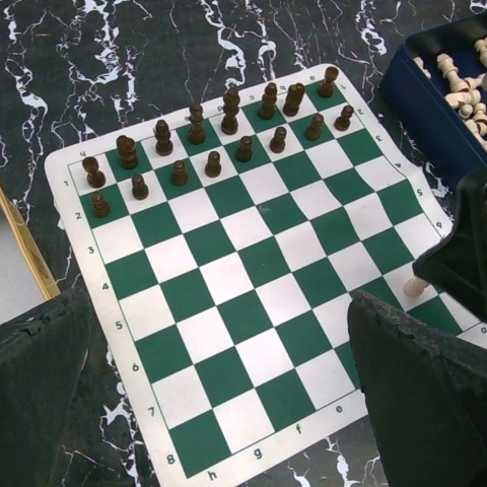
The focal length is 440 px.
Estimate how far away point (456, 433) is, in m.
0.08
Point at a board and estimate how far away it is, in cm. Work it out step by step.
Location: (224, 263)
Opposite edges: (105, 333), (440, 207)
Span in the image = √((440 − 105)² + (333 − 207)²) = 358 px
True span ≈ 33.2 cm
Distance = focal length × true span ÷ span in the image = 440 × 33.2 ÷ 358 = 40.8 cm
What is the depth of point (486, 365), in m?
0.08
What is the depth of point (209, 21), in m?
0.51
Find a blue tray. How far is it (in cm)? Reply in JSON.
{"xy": [413, 93], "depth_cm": 43.4}
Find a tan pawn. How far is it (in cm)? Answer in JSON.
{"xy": [448, 70], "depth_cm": 47.8}
